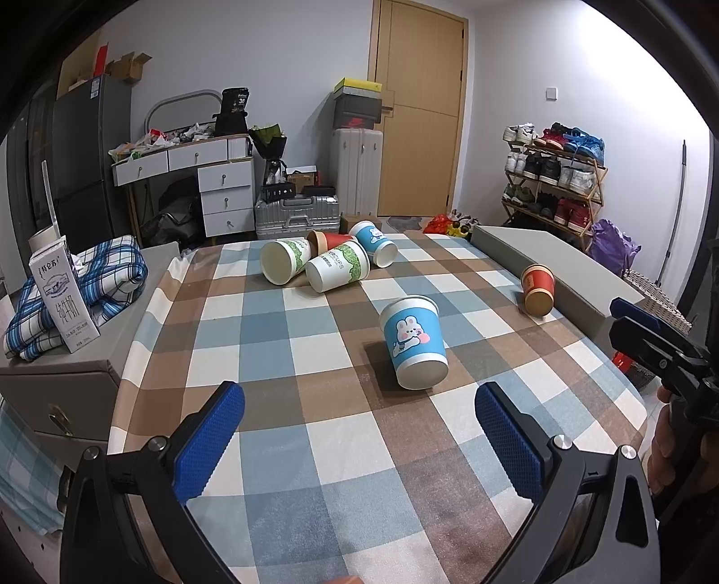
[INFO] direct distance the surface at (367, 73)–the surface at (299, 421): 233 cm
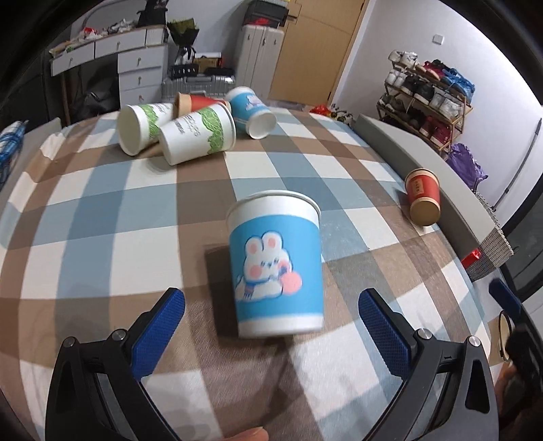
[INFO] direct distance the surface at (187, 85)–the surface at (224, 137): 115 cm
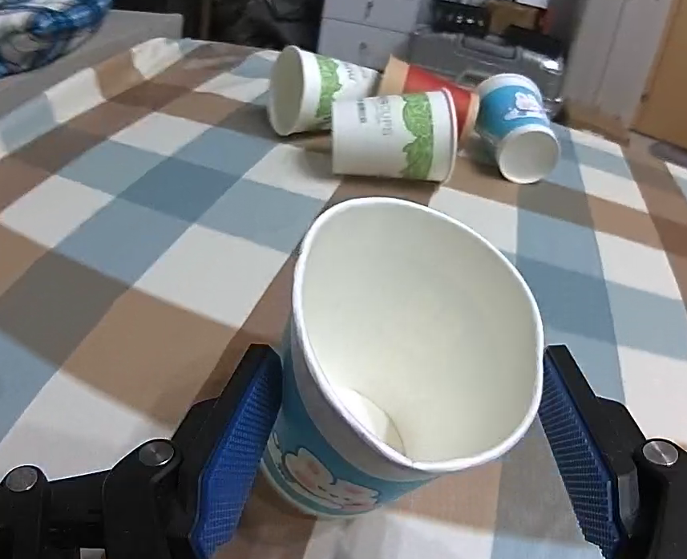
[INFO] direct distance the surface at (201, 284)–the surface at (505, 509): 18 cm
